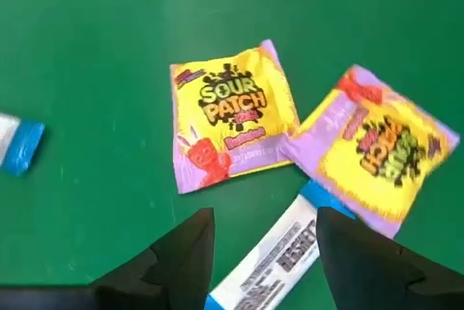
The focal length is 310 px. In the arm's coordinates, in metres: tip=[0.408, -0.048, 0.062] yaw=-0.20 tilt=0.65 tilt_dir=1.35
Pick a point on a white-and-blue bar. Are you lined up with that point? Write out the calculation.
White-and-blue bar: at (269, 268)
Going straight down, the gripper lands at: (258, 238)
Error right in the picture ≈ 0.005 m
Error up in the picture ≈ -0.016 m
Picture right, in the arm's axes = (cos(yaw), sin(yaw)) = (cos(-0.20), sin(-0.20)) = (0.980, -0.199)
Picture up, in the arm's axes = (-sin(yaw), cos(yaw)) = (0.199, 0.980)
Move = error right × picture right + error up × picture up = 0.005 × (0.980, -0.199) + (-0.016) × (0.199, 0.980) = (0.002, -0.017) m
New position = tip + move = (0.408, -0.048) + (0.002, -0.017) = (0.410, -0.065) m
Distance to move = √(0.002² + (-0.017)²) = 0.017 m
Lined up (within 0.02 m)? 0.017 < 0.02, so yes
